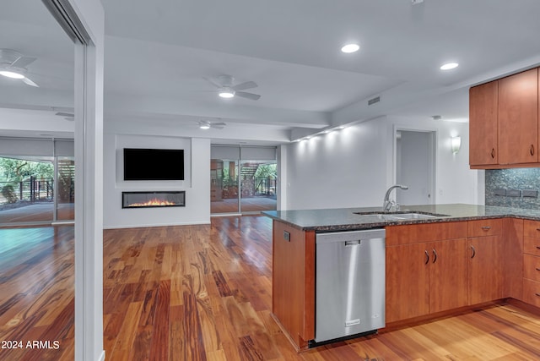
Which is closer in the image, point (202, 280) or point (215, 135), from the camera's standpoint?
point (202, 280)

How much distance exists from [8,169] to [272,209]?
8757 mm

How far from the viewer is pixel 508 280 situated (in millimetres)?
2834

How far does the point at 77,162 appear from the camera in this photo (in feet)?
5.70

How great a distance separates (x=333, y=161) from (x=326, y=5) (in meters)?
4.63

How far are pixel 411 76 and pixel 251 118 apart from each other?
298 cm

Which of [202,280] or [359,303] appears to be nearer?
[359,303]

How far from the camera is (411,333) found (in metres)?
2.40

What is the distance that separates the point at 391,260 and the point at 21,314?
2.38 m

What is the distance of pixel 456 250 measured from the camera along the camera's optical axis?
259 centimetres

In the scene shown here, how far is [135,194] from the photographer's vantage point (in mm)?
7332

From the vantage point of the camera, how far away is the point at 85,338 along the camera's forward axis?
5.78ft

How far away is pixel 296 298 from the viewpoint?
2.21 metres

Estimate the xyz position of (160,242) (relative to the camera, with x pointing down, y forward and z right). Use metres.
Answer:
(1.20, 5.68, -2.12)

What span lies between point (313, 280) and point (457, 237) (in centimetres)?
145

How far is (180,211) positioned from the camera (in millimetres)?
7648

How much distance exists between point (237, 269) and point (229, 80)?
8.31 ft

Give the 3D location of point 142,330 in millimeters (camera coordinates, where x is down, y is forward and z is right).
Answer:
(1239, 2426, -1060)

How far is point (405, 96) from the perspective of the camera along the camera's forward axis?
4.06 m

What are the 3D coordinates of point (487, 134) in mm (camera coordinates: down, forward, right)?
(-523, 3293, 2447)

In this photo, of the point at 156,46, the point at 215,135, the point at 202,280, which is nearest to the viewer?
the point at 156,46

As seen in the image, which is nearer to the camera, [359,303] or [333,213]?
[359,303]

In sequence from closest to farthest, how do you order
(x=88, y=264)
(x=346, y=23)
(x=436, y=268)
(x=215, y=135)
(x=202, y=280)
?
1. (x=88, y=264)
2. (x=346, y=23)
3. (x=436, y=268)
4. (x=202, y=280)
5. (x=215, y=135)
